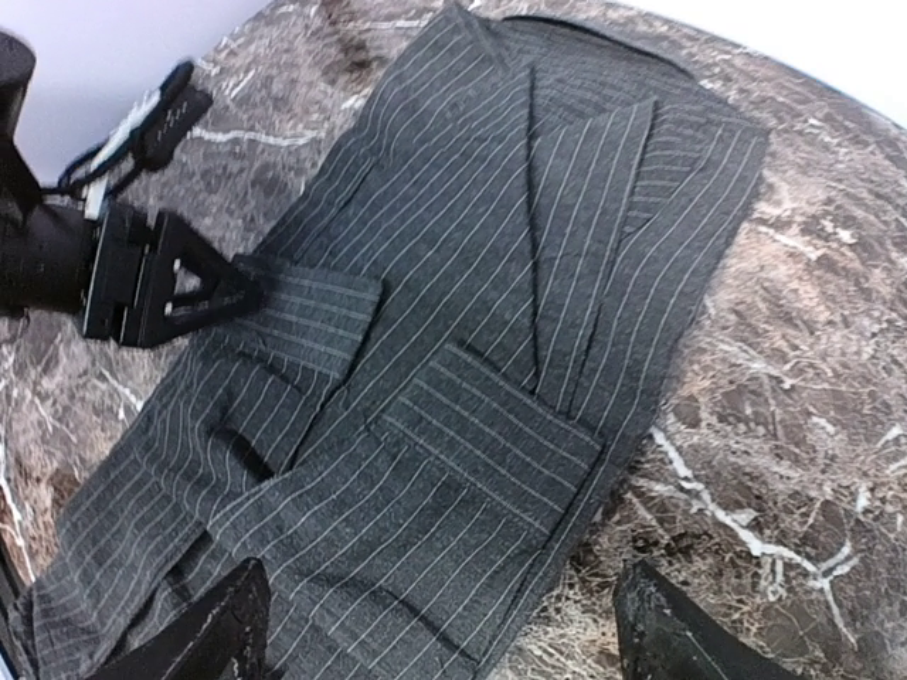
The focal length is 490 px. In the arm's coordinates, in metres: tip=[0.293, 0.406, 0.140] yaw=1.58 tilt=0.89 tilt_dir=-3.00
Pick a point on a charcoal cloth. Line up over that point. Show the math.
Charcoal cloth: pixel (407, 435)
Spot straight below the gripper: (485, 570)
Gap right in the picture ~ -0.034 m
Gap up in the picture ~ 0.061 m
Picture right, in the arm's axes = (cos(yaw), sin(yaw)) = (cos(1.58), sin(1.58)) = (-0.009, 1.000)
Picture up, in the arm's axes = (-sin(yaw), cos(yaw)) = (-1.000, -0.009)
Move = gap right * picture right + gap up * picture up = -0.034 * (-0.009, 1.000) + 0.061 * (-1.000, -0.009) = (-0.061, -0.035) m
Target = tip + move = (0.293, 0.406) + (-0.061, -0.035) = (0.232, 0.371) m
Length of the move = sqrt((-0.061)**2 + (-0.035)**2) = 0.070 m
Lined up before moving (within 0.02 m)? 0.070 >= 0.02, so no
